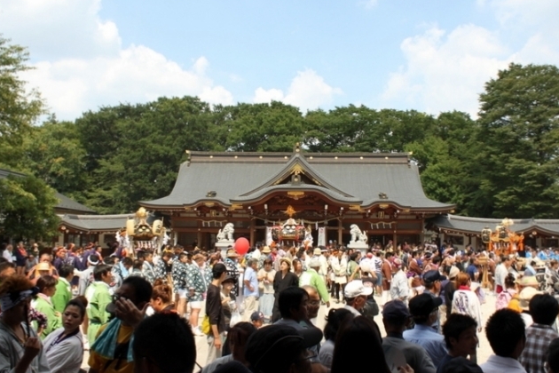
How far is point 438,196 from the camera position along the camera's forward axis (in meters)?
38.2

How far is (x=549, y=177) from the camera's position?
30.7 metres

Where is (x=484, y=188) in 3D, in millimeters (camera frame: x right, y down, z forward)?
(12396, 134, 33569)

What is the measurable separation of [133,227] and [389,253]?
8.19 m

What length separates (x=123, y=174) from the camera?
4272cm

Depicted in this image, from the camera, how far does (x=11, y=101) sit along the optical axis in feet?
48.4

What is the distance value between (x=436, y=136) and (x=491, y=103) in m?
10.4

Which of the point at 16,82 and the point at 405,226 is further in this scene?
the point at 405,226

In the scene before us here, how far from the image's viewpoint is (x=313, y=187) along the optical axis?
27.6 metres

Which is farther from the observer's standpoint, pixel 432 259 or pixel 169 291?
pixel 432 259

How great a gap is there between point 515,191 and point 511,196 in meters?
0.45

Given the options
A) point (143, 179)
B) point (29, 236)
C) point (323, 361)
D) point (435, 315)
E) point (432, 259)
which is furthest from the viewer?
point (143, 179)

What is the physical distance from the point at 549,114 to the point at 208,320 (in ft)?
101

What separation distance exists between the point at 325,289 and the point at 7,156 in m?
10.3

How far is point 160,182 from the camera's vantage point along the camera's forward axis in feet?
139

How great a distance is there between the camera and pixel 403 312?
11.7 feet

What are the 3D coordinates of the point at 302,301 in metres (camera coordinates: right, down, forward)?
(0.16, 0.82, 4.01)

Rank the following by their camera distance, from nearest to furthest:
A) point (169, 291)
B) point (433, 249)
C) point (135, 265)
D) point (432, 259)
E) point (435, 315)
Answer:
point (435, 315)
point (169, 291)
point (135, 265)
point (432, 259)
point (433, 249)

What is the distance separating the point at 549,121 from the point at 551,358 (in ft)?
108

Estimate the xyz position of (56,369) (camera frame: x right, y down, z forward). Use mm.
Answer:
(-1371, 1121, 3507)

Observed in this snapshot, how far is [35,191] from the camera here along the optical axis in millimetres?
16920

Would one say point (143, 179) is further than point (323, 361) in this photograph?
Yes

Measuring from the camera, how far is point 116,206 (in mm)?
41468
